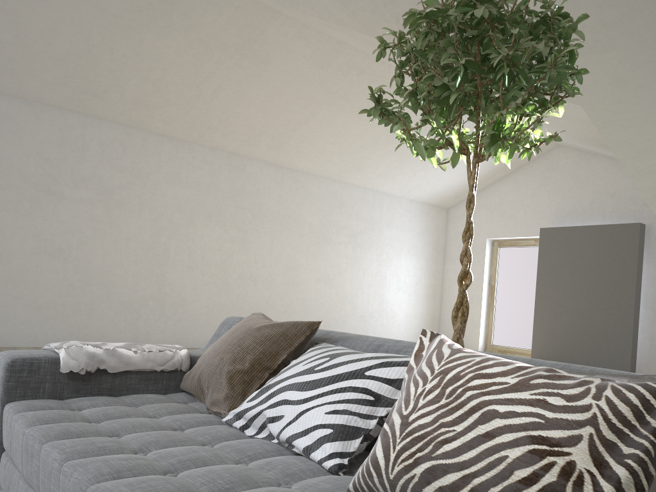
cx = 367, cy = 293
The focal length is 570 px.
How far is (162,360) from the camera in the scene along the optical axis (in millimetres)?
2061

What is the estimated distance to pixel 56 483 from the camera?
4.04ft

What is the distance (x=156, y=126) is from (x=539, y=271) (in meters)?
6.13

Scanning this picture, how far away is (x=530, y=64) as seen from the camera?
6.73ft

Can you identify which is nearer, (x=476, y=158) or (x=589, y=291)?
(x=476, y=158)

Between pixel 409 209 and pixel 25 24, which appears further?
pixel 409 209

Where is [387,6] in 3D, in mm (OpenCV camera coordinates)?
(180, -2516, 4984)

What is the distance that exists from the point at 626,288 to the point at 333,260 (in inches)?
177

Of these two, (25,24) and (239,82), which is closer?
(25,24)

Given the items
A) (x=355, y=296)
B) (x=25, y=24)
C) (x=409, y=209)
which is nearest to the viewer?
(x=25, y=24)

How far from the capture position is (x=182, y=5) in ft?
18.1

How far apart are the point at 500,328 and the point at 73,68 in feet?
25.2

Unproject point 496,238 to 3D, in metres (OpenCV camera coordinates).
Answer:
(2.35, -1.00, 10.39)

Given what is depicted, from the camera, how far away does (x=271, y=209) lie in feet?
28.0

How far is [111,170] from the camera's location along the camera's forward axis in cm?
699

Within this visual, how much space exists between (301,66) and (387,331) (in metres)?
5.06

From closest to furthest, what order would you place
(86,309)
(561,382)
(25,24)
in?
(561,382)
(25,24)
(86,309)

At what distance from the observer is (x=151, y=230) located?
735 cm

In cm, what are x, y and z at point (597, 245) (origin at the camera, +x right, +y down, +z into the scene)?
(348, -72, 860)

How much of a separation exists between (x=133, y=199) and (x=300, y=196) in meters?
2.58

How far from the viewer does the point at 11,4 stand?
5181mm

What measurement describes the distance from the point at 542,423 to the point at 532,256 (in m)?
9.55

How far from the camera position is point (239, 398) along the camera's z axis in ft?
5.63
